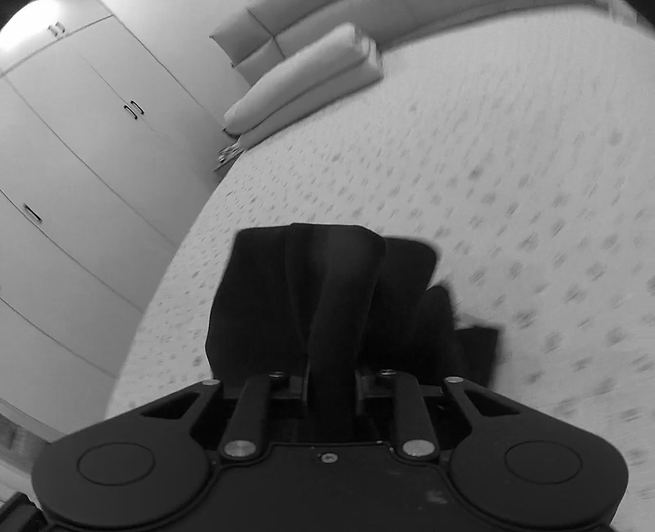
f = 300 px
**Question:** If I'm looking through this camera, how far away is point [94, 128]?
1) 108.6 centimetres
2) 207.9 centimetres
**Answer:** 1)

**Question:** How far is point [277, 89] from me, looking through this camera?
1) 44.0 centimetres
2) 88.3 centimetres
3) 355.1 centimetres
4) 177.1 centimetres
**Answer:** 2)

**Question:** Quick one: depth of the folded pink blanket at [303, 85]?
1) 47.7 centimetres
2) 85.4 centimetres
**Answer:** 2)

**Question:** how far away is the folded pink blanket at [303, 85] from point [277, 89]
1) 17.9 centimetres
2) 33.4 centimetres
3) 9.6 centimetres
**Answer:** 3)

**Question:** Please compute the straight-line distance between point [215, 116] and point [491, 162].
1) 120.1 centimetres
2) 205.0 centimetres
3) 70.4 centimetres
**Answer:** 2)

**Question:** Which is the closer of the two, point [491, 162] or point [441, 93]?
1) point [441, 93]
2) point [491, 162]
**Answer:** 2)

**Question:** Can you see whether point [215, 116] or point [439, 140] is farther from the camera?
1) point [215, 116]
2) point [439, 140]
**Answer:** 1)

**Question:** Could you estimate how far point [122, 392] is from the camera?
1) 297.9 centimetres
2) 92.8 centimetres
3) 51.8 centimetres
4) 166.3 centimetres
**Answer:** 3)

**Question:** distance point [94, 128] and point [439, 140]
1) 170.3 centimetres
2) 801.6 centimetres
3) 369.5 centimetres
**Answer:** 1)

